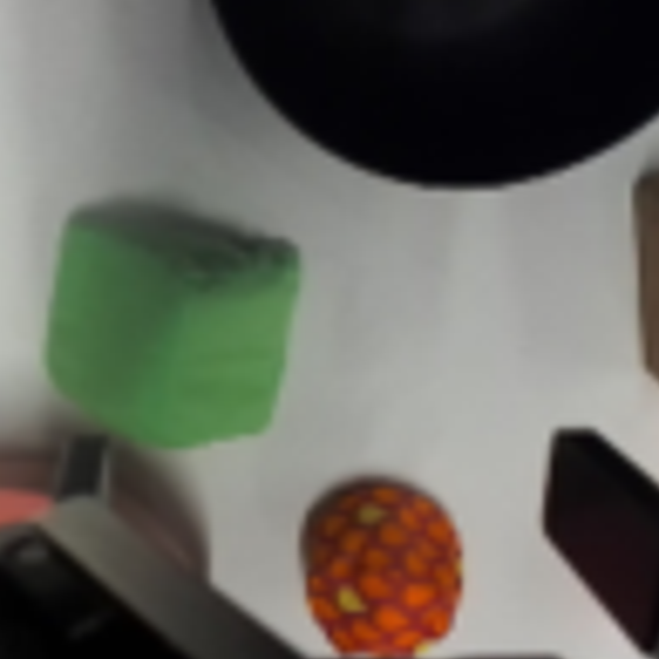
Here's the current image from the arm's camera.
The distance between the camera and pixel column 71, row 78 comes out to thirty-one centimetres.
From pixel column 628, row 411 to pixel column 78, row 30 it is twenty-nine centimetres.
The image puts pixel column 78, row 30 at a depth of thirty-one centimetres.
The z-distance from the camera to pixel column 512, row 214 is thirty-six centimetres.
